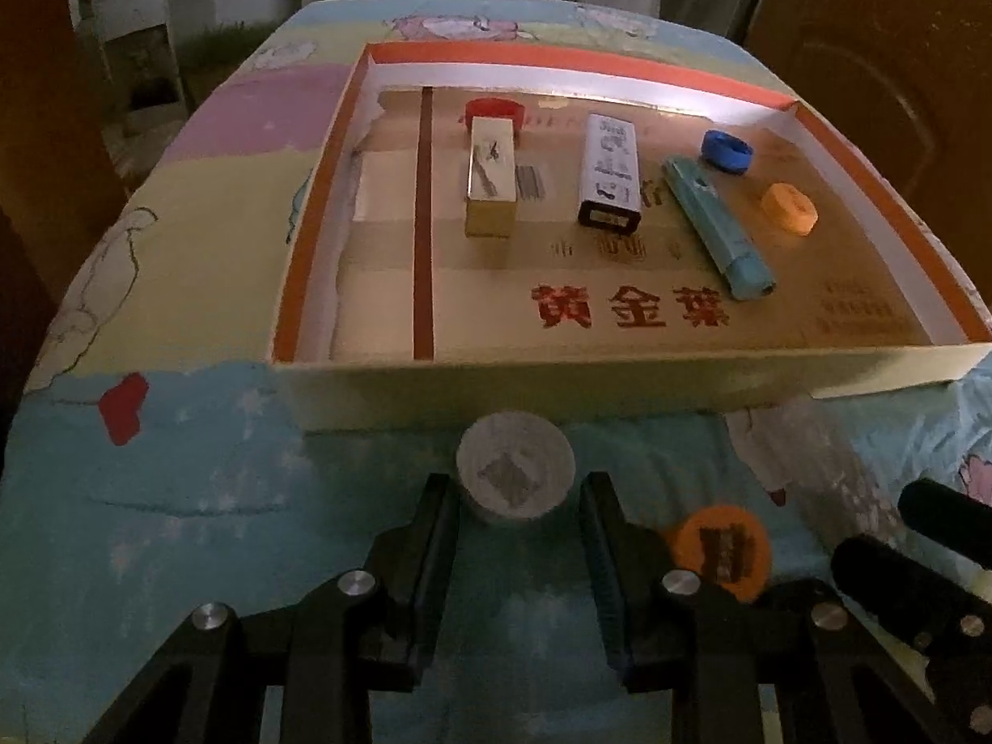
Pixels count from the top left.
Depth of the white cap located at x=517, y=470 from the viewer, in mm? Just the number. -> 124
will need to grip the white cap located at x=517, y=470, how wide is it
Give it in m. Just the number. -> 0.030
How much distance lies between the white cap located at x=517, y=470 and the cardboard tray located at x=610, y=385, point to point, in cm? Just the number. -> 3.3
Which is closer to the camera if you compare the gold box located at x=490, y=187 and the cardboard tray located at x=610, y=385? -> cardboard tray
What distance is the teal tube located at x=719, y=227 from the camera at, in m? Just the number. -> 0.191
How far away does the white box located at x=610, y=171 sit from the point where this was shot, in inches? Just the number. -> 7.8
